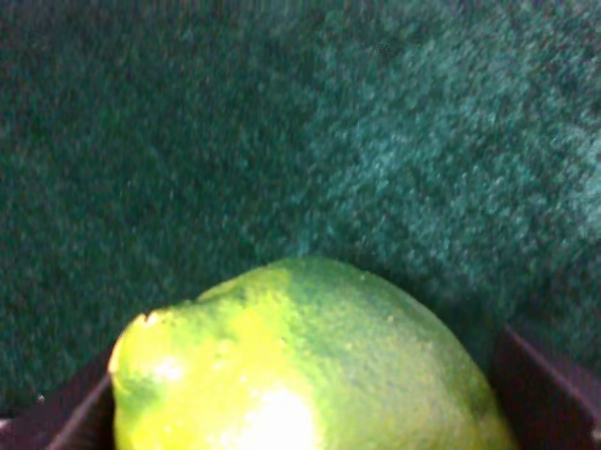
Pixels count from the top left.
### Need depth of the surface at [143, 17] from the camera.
Roughly 199 millimetres.

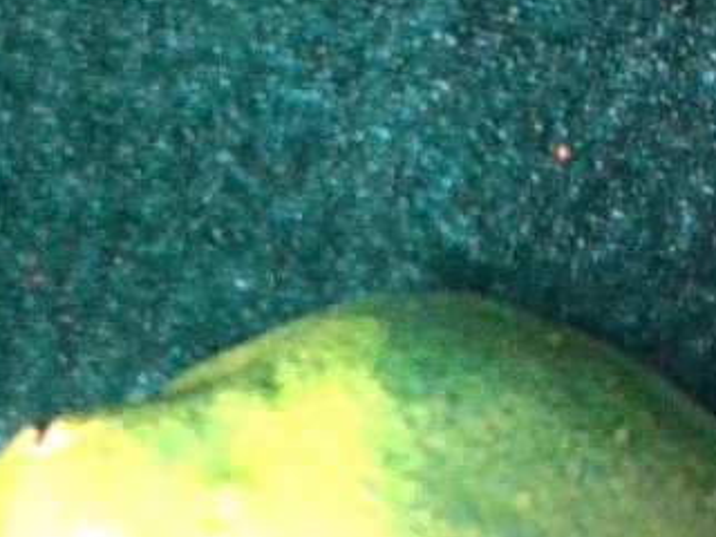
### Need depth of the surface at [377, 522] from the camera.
Roughly 80 millimetres.

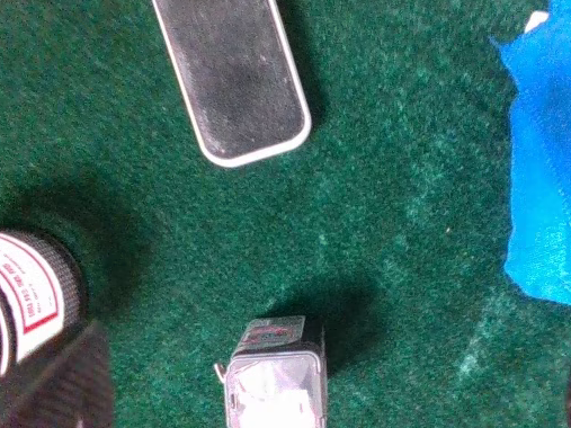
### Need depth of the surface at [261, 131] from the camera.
Roughly 351 millimetres.

